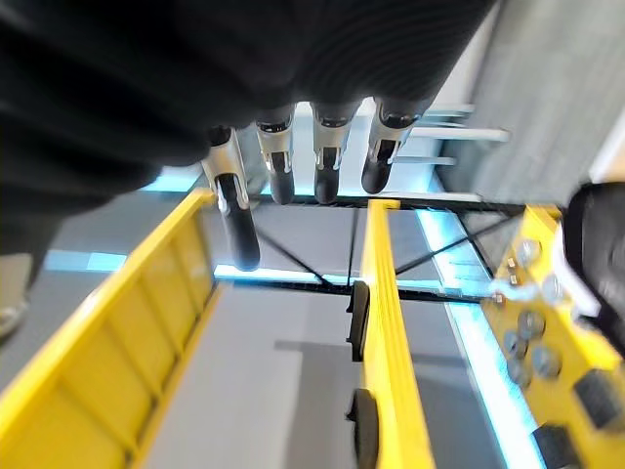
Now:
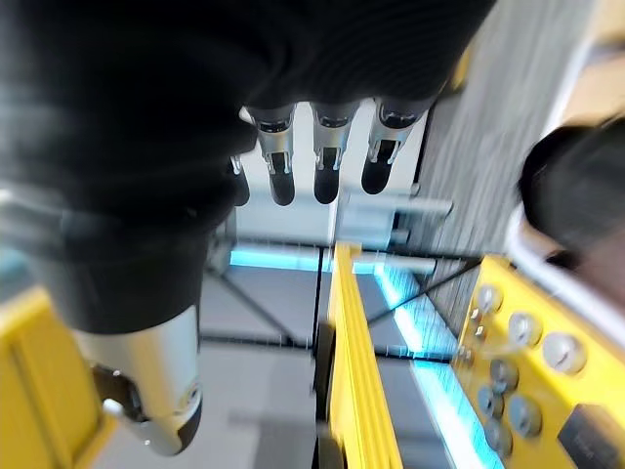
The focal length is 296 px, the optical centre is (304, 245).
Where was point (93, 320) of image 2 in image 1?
on the gripper
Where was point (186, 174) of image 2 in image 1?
on the gripper
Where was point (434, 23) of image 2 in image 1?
on the gripper
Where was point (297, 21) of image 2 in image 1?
on the gripper
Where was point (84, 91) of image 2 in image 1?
on the gripper
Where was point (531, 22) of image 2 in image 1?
out of view
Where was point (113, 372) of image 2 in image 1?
on the gripper
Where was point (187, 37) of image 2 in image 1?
on the gripper
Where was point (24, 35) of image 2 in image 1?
out of view
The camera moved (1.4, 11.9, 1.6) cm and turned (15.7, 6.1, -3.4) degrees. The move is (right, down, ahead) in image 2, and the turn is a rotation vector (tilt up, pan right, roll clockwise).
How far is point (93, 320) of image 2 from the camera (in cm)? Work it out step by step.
Match in image 1: it moves with the camera, so can't triangulate
Depth by eye ≈ 7.0 cm
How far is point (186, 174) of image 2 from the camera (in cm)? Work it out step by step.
Match in image 1: it moves with the camera, so can't triangulate
Depth by eye ≈ 5.6 cm
